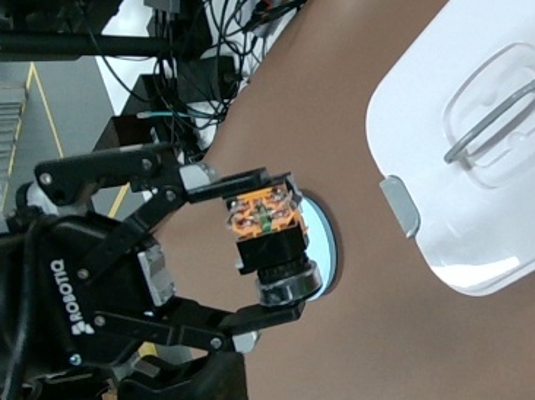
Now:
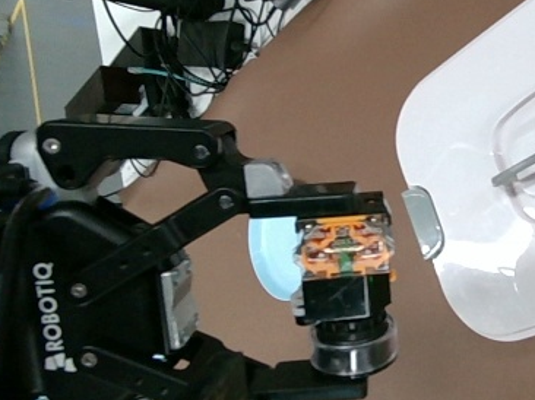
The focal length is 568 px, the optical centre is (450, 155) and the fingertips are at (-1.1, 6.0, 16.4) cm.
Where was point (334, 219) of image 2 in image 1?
[249, 194]
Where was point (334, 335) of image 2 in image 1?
[269, 277]
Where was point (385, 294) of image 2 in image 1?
[300, 242]
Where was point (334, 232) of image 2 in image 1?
[251, 204]
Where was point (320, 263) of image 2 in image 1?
[247, 227]
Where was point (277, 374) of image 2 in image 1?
[238, 316]
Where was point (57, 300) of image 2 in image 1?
[71, 284]
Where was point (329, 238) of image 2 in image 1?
[249, 209]
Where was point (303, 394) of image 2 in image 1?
[255, 323]
